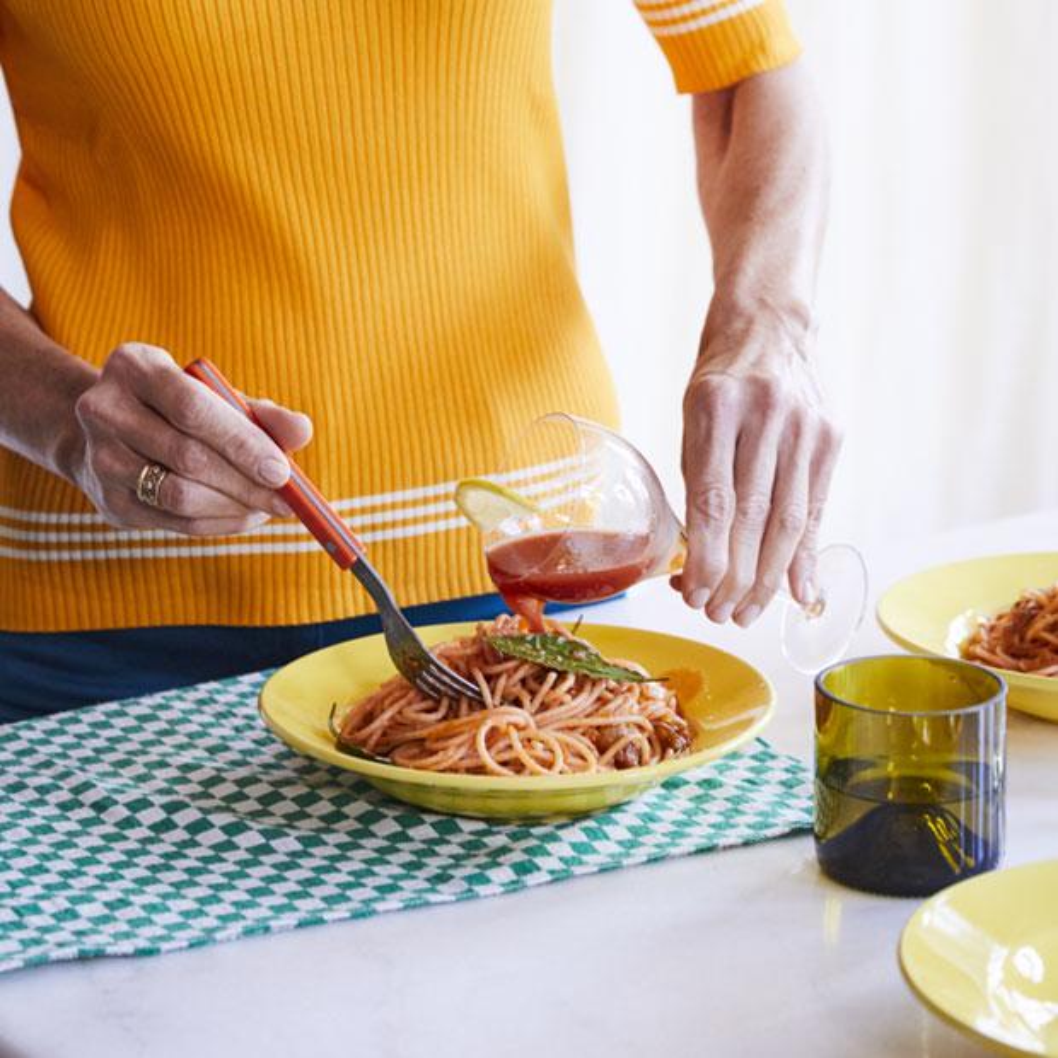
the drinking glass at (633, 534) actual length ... 18.1 centimeters.
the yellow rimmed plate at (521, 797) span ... 23.2 centimeters.
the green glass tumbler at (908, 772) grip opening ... 7.6 centimeters.
